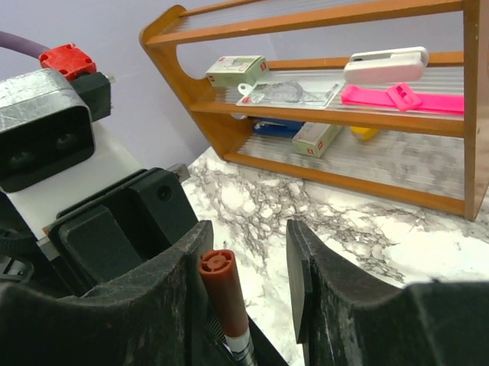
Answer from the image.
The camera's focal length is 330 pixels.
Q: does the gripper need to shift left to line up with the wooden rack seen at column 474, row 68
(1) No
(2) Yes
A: (1)
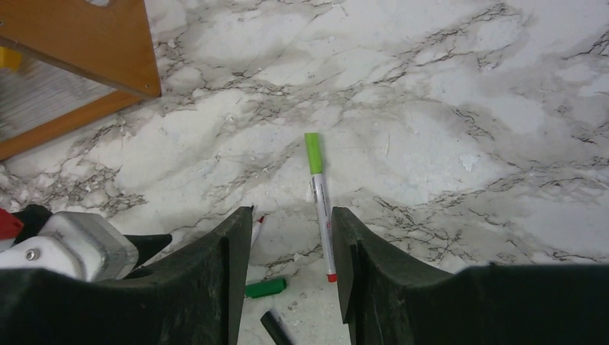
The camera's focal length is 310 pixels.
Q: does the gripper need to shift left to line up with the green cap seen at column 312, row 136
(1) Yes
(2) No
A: (2)
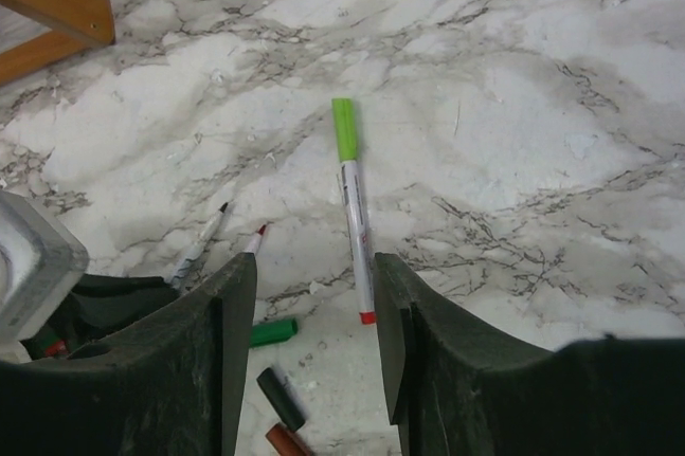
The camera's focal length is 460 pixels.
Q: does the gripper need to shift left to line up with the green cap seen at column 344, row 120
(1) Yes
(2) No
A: (2)
